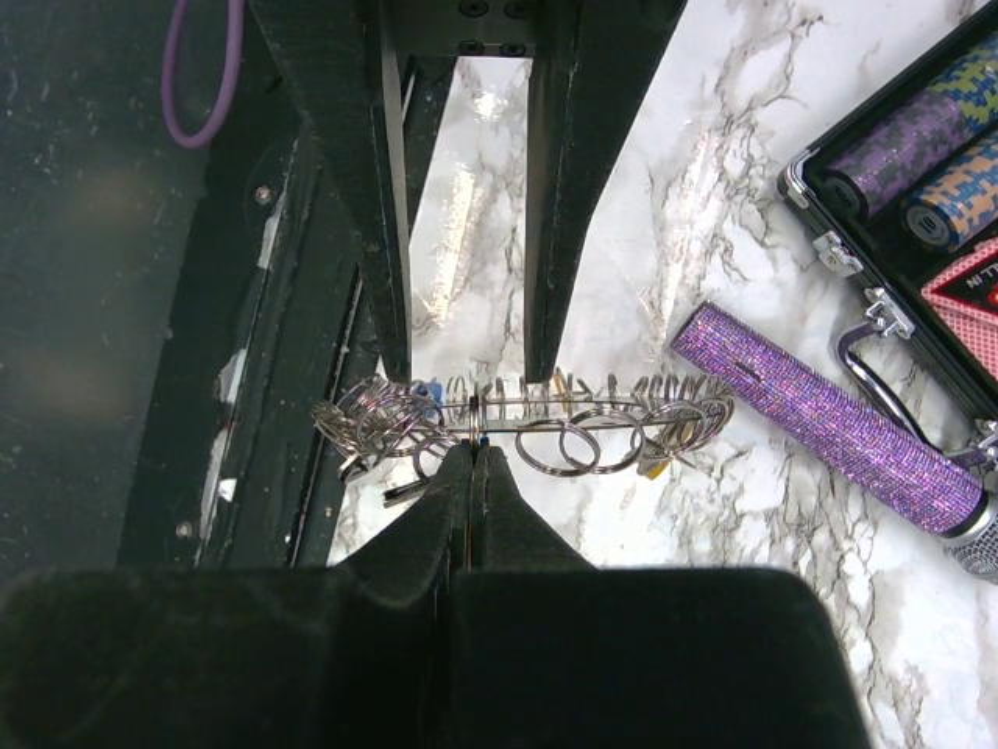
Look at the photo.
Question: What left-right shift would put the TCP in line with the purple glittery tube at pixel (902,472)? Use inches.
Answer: In the left-right direction, the purple glittery tube at pixel (902,472) is displaced from the claw by 9.0 in to the right.

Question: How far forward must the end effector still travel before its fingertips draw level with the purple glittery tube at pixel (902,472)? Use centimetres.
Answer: The forward offset of the purple glittery tube at pixel (902,472) from the gripper's fingertips along the gripper's pointing direction is 9.3 cm.

